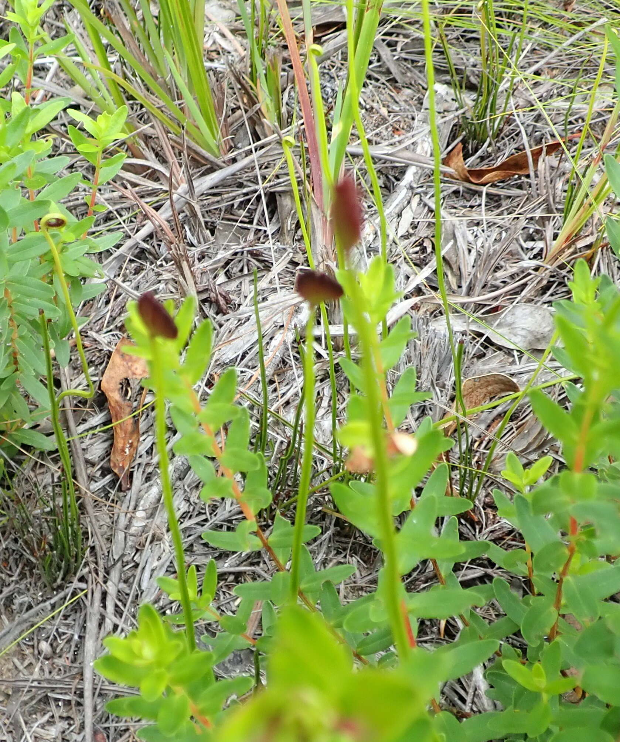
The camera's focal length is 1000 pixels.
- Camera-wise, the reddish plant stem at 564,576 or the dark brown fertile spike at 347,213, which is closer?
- the dark brown fertile spike
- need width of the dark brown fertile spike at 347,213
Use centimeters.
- 0.7 cm
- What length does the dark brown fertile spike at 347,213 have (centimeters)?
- 1.8 cm
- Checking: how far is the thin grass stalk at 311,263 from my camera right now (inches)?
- 16.3 in
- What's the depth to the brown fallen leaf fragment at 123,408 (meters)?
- 0.460 m
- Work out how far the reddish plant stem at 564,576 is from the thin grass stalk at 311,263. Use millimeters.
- 168 mm
